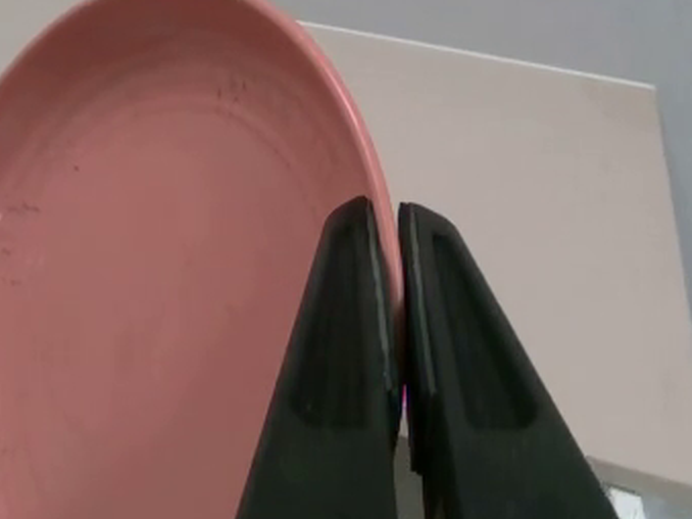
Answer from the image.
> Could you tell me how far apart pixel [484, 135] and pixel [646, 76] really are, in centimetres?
26.4 cm.
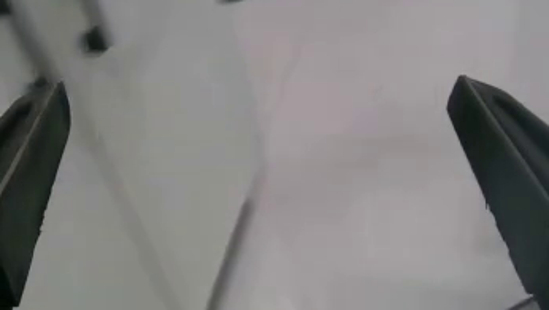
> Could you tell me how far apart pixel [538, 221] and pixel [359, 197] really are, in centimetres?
94.0 cm.
